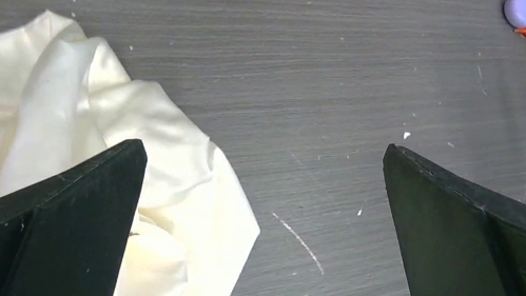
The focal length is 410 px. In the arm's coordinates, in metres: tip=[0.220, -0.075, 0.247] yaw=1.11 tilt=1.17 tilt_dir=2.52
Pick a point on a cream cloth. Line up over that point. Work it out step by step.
Cream cloth: pixel (33, 99)
Spot straight below the gripper: (180, 179)
Error right in the picture: about -0.100 m
Error up in the picture: about 0.043 m
Picture right, in the arm's axes = (cos(yaw), sin(yaw)) = (cos(1.11), sin(1.11)) = (0.445, 0.896)
Picture up, in the arm's axes = (-sin(yaw), cos(yaw)) = (-0.896, 0.445)
Move = error right * picture right + error up * picture up = -0.100 * (0.445, 0.896) + 0.043 * (-0.896, 0.445) = (-0.083, -0.070) m
Target = tip + move = (0.220, -0.075) + (-0.083, -0.070) = (0.137, -0.145) m
Distance to move = sqrt((-0.083)^2 + (-0.070)^2) = 0.109 m
Lined up before the move (within 0.02 m)? 0.109 >= 0.02, so no
